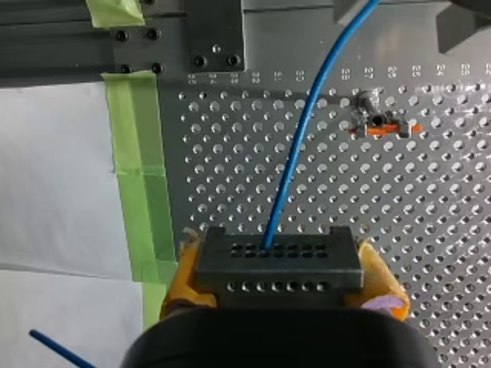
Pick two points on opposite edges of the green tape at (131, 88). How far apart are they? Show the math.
True span: about 4.9 cm
Edges: (122, 201), (168, 195)
Apparent span = sqrt((168 - 122)^2 + (201 - 195)^2) = 46 px
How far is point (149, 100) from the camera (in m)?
0.44
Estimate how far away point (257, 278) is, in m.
0.12
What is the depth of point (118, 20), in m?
0.42
